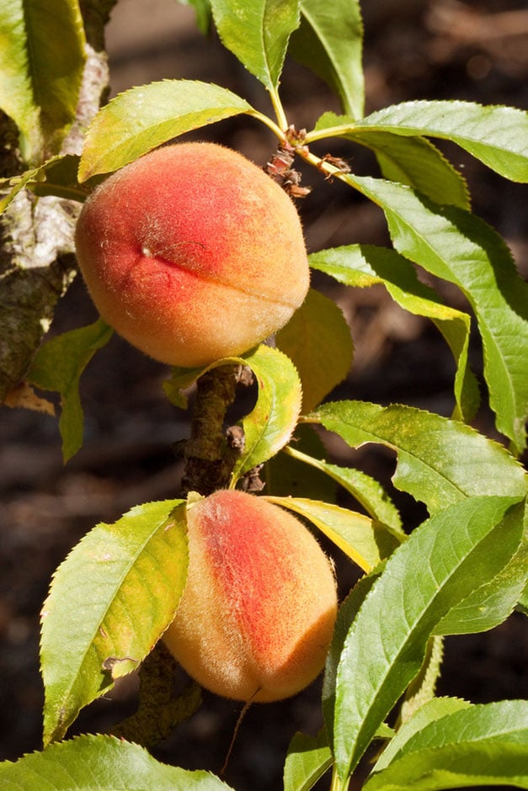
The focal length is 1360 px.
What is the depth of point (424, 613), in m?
0.358
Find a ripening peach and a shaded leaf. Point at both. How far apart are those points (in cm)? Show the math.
Ripening peach: at (192, 254), depth: about 38.2 cm
Shaded leaf: at (109, 606), depth: about 36.1 cm
Offset in the image plane: about 9.8 cm
Depth offset = 38.2 - 36.1 = 2.1 cm
Total distance = sqrt(offset in the image plane^2 + depth offset^2) = sqrt(9.8^2 + 2.1^2) = 10.0 cm
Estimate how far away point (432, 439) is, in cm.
41.7
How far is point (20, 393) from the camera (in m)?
0.477
